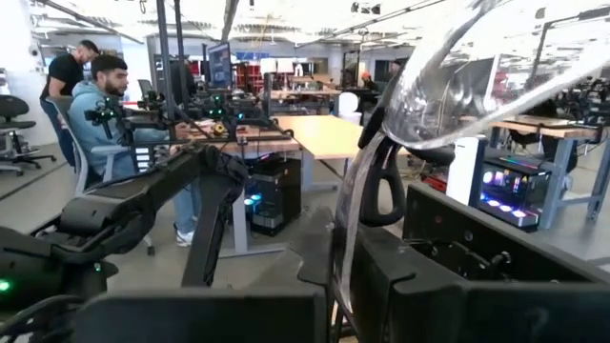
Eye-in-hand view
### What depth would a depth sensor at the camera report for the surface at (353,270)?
3.3 in

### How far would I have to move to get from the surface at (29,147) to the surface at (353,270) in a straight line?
195.9 in

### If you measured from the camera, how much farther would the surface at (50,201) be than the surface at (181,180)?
89.3 in

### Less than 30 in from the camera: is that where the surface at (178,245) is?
no

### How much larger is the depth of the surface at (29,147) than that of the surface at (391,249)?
144.1 in

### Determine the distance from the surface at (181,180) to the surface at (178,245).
72.8 in

